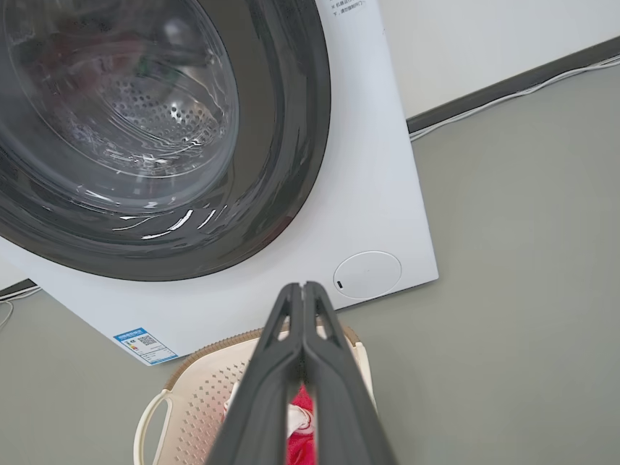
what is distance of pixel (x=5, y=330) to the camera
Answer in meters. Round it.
Somewhere near 1.08m.
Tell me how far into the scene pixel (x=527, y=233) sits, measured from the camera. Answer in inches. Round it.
Around 23in.
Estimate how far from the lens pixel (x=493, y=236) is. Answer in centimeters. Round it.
Its depth is about 61cm.
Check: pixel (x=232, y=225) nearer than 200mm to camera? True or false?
false
